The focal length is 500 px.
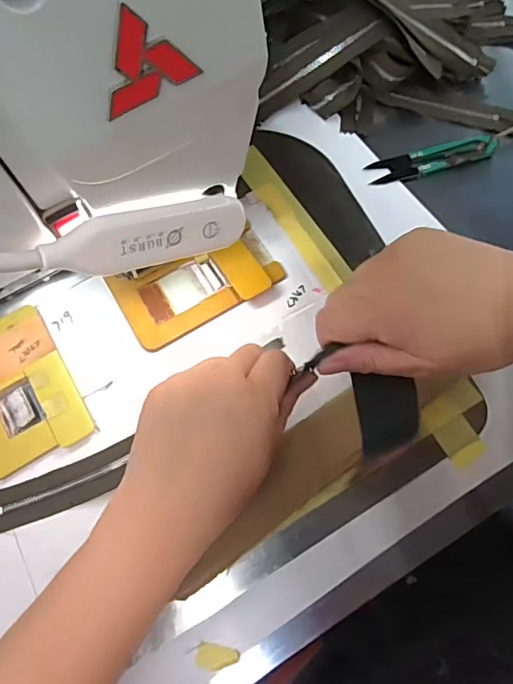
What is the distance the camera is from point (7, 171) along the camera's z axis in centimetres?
19.4

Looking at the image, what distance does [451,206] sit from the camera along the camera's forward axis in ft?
1.258

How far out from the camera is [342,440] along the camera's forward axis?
0.314 meters

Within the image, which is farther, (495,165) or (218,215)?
(495,165)

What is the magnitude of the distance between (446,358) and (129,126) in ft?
0.586

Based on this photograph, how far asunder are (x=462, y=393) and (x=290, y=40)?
0.304 metres

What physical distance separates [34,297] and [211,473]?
212 millimetres

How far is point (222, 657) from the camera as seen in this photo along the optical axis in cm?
28.8

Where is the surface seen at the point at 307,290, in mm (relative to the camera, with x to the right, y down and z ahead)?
(37, -38, 364)

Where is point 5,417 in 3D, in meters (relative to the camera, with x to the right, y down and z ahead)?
(-0.168, 0.050, 0.334)

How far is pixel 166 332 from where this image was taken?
1.162ft

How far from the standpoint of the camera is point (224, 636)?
11.56 inches

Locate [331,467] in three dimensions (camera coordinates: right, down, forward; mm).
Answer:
(47, 78, 313)

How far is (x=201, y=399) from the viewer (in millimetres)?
255

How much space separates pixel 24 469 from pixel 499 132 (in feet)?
1.436

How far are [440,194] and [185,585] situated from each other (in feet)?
1.077

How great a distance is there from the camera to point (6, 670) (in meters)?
0.232

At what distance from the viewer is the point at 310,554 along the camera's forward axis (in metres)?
0.318

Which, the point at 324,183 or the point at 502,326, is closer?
the point at 502,326

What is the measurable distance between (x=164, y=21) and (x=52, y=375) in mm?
245

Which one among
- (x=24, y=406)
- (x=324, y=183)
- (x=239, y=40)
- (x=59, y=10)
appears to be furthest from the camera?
(x=324, y=183)

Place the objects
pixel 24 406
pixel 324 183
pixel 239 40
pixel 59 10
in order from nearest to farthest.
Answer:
1. pixel 59 10
2. pixel 239 40
3. pixel 24 406
4. pixel 324 183

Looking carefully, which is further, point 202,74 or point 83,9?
point 202,74
